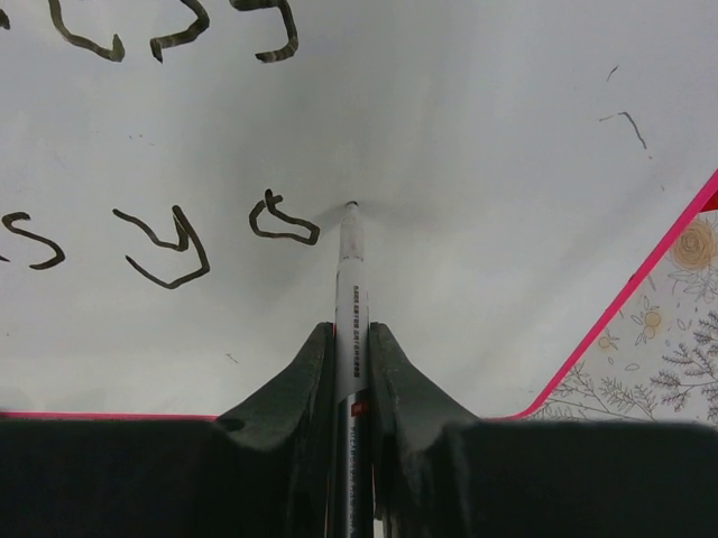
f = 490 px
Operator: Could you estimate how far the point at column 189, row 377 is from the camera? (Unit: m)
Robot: Estimated at 0.255 meters.
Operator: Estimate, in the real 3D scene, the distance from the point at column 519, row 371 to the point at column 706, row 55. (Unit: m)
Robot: It comes to 0.176 meters.
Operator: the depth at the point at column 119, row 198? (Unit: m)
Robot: 0.171 meters from the camera.
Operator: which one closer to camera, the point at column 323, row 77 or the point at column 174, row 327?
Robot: The point at column 323, row 77, I think.
